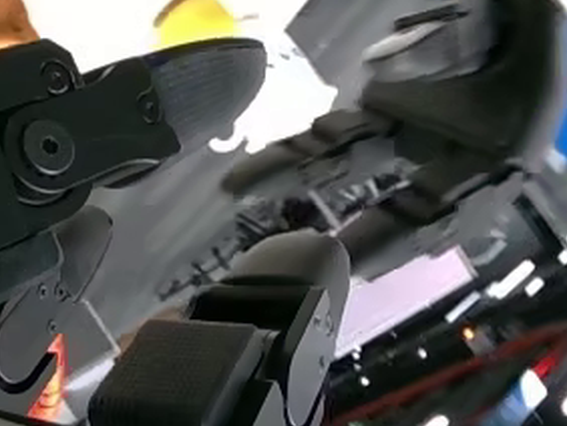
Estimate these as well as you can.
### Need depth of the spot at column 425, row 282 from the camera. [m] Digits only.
1.65

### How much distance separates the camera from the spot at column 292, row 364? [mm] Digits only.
129

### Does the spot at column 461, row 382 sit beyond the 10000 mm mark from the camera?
No.

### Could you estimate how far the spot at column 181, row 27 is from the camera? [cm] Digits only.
58

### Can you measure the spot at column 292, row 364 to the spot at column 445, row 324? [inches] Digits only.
188

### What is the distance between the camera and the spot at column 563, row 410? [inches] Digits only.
164

